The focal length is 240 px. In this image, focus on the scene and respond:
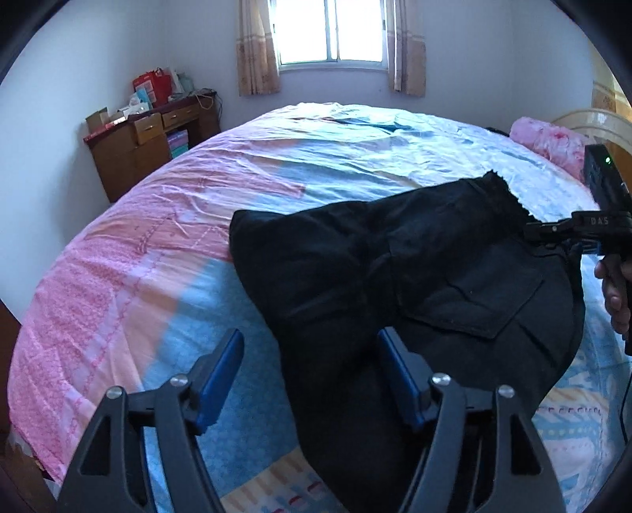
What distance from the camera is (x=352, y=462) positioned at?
0.07 meters

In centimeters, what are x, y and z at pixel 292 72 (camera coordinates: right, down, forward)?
(-14.7, -172.4, 159.4)

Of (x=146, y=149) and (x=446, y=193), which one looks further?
(x=146, y=149)

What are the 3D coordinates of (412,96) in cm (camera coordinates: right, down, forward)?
(88.4, -148.1, 152.7)

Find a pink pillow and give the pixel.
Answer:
(549,140)

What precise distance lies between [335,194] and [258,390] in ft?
0.72

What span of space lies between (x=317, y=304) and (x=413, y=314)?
0.05 m

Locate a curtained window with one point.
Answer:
(331, 31)

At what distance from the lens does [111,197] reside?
53.64 inches

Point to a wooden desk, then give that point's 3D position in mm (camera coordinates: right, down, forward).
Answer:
[145, 145], at (-1055, -800, 1145)

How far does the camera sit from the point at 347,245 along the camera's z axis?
0.442 feet

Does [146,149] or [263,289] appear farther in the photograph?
[146,149]

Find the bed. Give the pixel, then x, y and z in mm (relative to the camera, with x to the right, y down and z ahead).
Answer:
[157, 252], at (-137, -15, 188)

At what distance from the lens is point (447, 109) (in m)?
1.51

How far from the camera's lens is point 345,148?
38.0 cm

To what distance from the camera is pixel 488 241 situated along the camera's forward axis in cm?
14.9

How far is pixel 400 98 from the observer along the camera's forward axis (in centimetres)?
157.1

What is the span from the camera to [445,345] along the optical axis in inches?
3.84

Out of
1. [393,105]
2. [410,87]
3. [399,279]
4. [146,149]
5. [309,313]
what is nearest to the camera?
[309,313]

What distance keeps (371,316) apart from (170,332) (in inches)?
5.03

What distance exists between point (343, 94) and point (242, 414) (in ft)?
7.36
